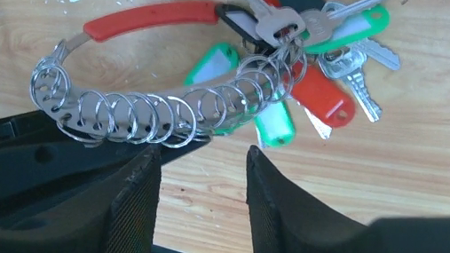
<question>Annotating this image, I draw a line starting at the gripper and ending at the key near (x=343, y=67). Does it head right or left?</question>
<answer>Right</answer>
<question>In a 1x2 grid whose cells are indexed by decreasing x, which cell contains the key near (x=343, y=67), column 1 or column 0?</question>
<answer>Column 0</answer>
